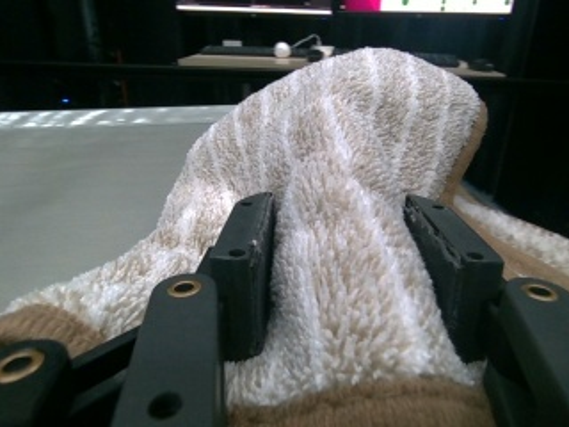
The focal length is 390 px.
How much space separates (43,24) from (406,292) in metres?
1.765

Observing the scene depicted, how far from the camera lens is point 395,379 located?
6.5cm

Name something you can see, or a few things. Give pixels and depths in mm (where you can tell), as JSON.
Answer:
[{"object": "sheet", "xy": [45, 194]}, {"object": "cloth", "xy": [356, 178], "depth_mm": 98}]

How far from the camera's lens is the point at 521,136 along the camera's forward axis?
1.061m

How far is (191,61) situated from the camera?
1223mm

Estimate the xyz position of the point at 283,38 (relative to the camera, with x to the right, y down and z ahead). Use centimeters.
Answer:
(-0.2, -70.1, 154.3)

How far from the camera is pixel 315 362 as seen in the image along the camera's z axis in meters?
0.071

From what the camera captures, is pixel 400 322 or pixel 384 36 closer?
pixel 400 322

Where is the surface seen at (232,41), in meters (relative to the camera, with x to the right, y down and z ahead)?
(-0.206, -0.681, 1.541)

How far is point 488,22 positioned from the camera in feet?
4.312

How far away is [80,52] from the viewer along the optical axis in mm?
1784

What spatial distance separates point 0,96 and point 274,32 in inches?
38.45

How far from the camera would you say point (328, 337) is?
0.238 feet

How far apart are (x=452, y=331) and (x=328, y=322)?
2.5 cm

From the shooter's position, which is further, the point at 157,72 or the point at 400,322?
the point at 157,72

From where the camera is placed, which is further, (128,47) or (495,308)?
(128,47)

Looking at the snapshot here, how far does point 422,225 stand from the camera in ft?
0.300

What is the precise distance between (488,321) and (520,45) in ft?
4.195
